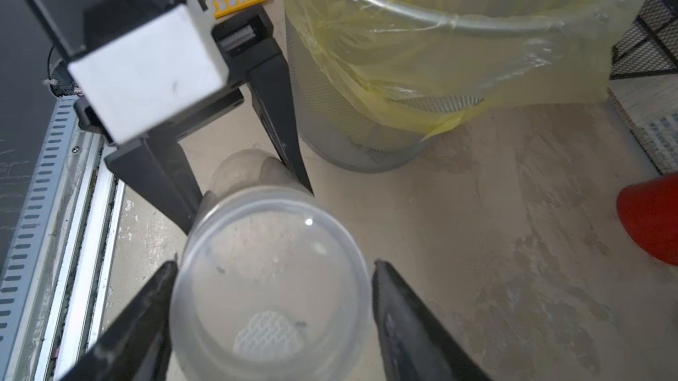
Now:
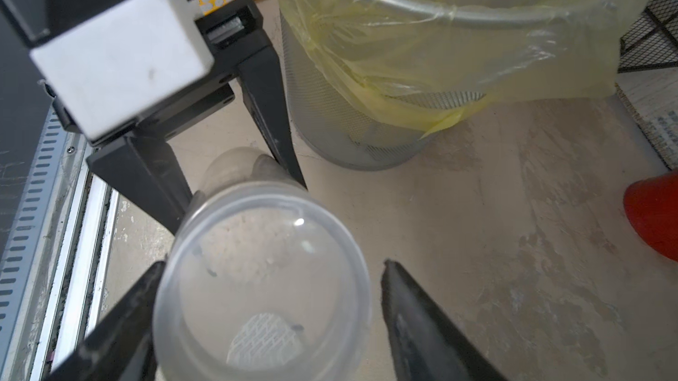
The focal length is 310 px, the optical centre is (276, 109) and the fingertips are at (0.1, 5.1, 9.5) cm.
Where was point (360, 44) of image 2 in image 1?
[365, 49]
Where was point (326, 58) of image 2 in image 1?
[332, 63]
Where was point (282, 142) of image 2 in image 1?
[290, 146]
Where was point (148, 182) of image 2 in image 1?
[161, 182]
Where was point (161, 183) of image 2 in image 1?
[173, 183]
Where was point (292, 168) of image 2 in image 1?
[299, 171]
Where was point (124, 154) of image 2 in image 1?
[140, 154]
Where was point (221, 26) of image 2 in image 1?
[234, 34]
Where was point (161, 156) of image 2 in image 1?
[172, 157]
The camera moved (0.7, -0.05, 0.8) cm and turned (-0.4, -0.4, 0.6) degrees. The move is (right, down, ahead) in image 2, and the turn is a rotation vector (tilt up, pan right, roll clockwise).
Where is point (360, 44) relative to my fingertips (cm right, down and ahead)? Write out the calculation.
Same point in image 1: (365, 49)
Lens distortion: small
Without the rotation = (365, 49) rotated by (0.4, 0.4, -0.6) degrees = (367, 46)
Parallax in x = 367 - 360 = 7 px, too small to triangulate
Depth by eye: about 19.6 cm
Right of the camera: about 5.3 cm
Down from the camera: about -3.8 cm
From the fingertips = (right, down, depth) - fingertips = (5.3, -3.8, 19.6) - (0.1, 5.1, 9.5) = (5.2, -8.9, 10.1) cm
If I closed now, would that point be between the fingertips? no
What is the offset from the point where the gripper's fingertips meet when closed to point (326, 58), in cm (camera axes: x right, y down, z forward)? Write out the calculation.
Same point in image 1: (332, 63)
Lens distortion: small
Without the rotation = (332, 63) rotated by (0.4, 0.4, -0.6) degrees = (334, 60)
Parallax in x = 334 - 326 = 8 px, too small to triangulate
Depth by eye: about 22.8 cm
Right of the camera: about 3.7 cm
Down from the camera: about -3.5 cm
From the fingertips = (right, down, depth) - fingertips = (3.7, -3.5, 22.8) - (0.1, 5.1, 9.5) = (3.6, -8.6, 13.3) cm
If I closed now, would that point be between the fingertips? no
